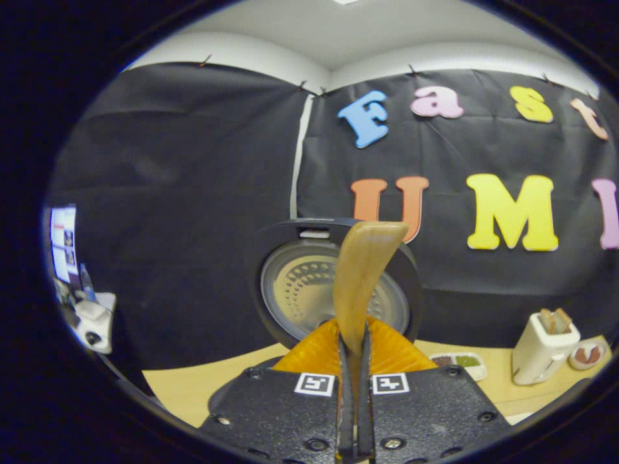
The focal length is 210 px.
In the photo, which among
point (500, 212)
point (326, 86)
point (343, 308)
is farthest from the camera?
point (326, 86)

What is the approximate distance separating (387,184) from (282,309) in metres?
0.69

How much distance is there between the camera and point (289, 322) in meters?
0.27

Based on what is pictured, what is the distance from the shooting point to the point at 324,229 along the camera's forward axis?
198 millimetres

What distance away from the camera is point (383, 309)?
0.628 feet

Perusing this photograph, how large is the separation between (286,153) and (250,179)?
0.843 feet

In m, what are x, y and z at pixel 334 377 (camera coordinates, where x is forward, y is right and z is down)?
(0.064, 0.006, 0.066)

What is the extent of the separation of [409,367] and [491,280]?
2.291 ft

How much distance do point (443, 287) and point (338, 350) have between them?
0.67 m

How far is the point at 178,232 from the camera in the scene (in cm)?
84.8

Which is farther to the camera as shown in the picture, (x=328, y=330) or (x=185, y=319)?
(x=185, y=319)

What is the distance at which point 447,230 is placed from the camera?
1.972ft

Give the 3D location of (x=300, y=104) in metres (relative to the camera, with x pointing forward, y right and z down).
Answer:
(0.970, -0.095, -0.815)

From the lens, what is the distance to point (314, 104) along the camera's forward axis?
1.02 metres

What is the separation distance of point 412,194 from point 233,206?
740 mm

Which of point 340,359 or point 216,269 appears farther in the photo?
point 216,269

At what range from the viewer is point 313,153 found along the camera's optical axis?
100.4 centimetres

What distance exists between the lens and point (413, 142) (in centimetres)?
70.9

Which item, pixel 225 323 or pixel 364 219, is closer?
pixel 364 219

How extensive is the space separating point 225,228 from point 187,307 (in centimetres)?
49.5

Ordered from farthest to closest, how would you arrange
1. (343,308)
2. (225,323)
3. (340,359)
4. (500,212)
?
(225,323) > (500,212) > (343,308) > (340,359)

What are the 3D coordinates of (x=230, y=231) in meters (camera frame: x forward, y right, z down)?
(0.881, -0.356, -0.006)

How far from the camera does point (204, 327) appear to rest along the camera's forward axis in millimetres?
869
